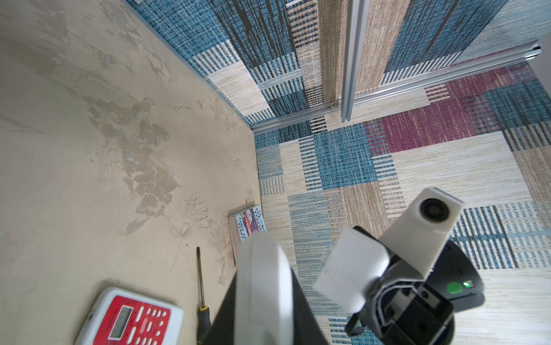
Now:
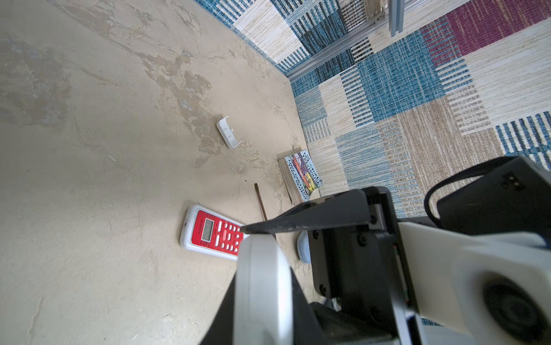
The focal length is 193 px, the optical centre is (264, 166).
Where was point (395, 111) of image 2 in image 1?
[339, 184]
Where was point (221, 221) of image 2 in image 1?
[143, 306]
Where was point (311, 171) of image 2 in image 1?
[260, 229]
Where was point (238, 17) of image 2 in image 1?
[214, 72]
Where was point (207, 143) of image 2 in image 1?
[148, 202]
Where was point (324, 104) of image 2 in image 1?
[282, 162]
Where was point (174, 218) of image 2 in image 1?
[75, 308]
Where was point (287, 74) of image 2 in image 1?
[252, 126]
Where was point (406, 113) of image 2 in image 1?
[348, 188]
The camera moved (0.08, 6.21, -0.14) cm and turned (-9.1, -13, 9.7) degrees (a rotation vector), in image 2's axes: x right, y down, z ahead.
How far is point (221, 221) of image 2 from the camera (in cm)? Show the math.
Match in image 1: (143, 306)
Lens distortion: small, but non-square pixels can throw off triangulation
Depth by eye ~ 29.0 cm
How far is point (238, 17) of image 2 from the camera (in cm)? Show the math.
Match in image 1: (214, 72)
Lens distortion: small, but non-square pixels can throw off triangulation
Depth by eye ~ 52.6 cm
